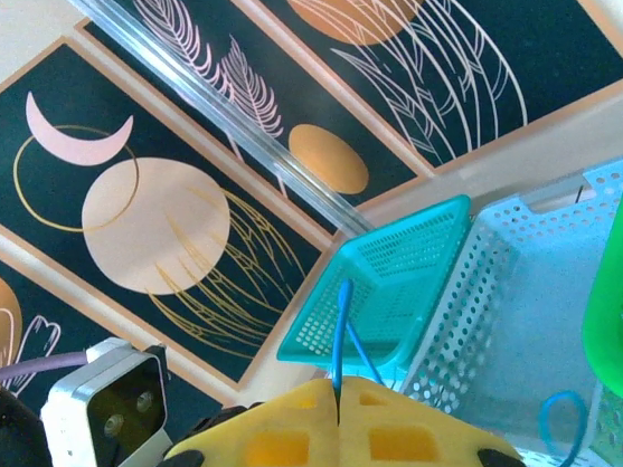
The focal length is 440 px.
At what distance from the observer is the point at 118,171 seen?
78.8cm

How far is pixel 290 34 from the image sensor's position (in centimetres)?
64.4

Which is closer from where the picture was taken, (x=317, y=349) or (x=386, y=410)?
(x=386, y=410)

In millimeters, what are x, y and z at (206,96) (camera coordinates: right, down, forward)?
(-201, -263, 858)

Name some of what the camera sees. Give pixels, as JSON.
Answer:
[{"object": "blue cable", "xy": [340, 331]}]

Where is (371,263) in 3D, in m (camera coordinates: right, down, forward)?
(0.114, 0.056, 0.825)

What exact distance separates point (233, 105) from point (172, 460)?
0.862 m

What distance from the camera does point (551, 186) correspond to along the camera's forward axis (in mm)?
474

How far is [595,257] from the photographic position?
464mm

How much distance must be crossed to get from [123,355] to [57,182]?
0.648 m

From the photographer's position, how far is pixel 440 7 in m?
0.492

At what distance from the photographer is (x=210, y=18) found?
0.706 meters

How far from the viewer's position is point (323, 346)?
76.9 centimetres

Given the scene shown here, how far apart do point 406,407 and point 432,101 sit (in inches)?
23.11

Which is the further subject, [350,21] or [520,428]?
[350,21]

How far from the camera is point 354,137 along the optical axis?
0.755 m

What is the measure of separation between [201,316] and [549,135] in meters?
0.624

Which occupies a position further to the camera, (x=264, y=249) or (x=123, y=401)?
(x=264, y=249)
